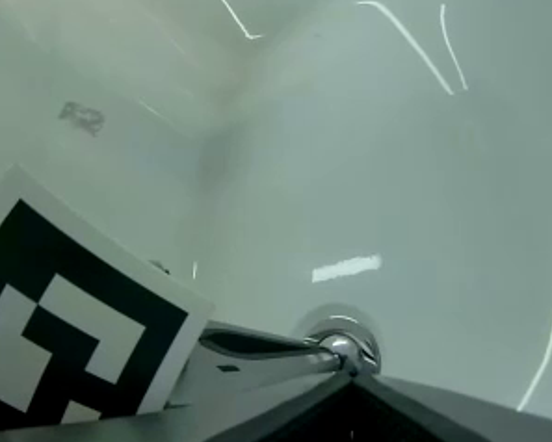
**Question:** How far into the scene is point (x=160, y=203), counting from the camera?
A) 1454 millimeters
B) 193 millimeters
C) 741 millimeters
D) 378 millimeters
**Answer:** D

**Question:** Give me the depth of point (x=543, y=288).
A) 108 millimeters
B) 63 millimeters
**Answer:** A

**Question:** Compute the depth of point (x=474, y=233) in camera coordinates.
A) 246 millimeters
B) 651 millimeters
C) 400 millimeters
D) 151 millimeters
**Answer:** D

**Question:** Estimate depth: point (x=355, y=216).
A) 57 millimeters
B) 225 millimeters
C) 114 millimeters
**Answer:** B

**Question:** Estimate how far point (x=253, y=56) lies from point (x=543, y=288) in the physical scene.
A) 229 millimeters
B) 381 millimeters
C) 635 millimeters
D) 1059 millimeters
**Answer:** C

